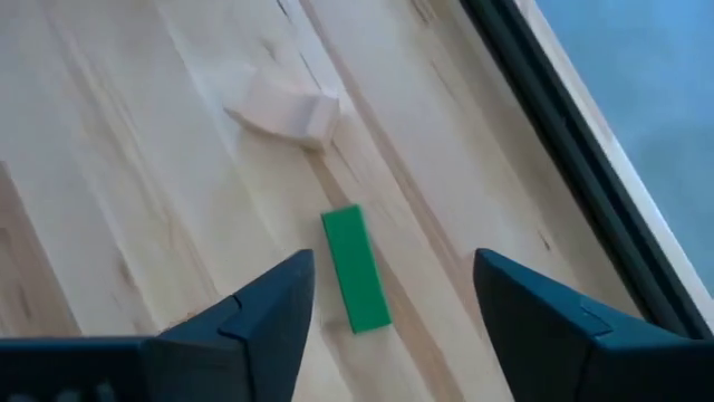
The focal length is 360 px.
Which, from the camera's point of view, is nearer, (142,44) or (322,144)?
(322,144)

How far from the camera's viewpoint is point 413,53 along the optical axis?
0.803 feet

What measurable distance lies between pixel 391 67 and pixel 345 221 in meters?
0.109

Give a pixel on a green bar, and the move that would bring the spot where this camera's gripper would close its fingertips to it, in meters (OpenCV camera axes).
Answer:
(356, 268), offset (-0.015, 0.022, 0.111)

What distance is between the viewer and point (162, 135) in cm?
24.1

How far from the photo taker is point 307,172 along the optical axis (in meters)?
0.239

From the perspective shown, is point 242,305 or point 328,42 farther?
point 328,42

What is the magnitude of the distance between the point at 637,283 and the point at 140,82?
1.154 ft

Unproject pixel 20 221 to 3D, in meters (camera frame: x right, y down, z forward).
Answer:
(-0.227, 0.013, 0.237)

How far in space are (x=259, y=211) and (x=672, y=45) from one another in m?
0.933

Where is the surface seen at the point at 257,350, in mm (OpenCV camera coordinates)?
(-19, 26, 64)

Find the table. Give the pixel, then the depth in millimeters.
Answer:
[133,201], 238 millimeters

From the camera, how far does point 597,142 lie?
22.3cm

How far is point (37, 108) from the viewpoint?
24.3 centimetres

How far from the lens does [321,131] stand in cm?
21.2

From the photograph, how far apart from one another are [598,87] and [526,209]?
0.664 metres

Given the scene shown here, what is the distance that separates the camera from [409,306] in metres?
0.232

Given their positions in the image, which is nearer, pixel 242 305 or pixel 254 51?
pixel 242 305

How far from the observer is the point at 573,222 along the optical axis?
0.235 meters
